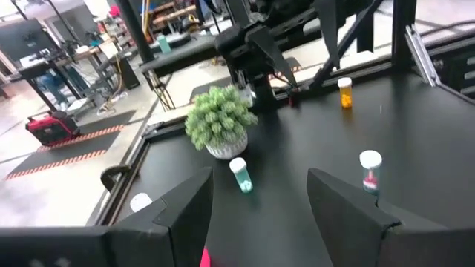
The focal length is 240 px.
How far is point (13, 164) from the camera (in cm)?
318.4
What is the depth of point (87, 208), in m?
1.94
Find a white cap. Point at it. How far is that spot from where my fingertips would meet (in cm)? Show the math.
Where the fingertips would meet: pixel (262, 177), depth ~ 11.0 cm
White cap: pixel (369, 156), depth ~ 34.9 cm
Ahead = object depth - fingertip depth = 34.9 - 11.0 = 23.9 cm
Right of the fingertips ~ 18.0 cm
Down from the fingertips ~ 1.2 cm
Total distance = sqrt(ahead**2 + right**2 + down**2) = sqrt(23.9**2 + 18.0**2 + 1.2**2) = 29.9 cm
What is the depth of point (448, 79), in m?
0.65
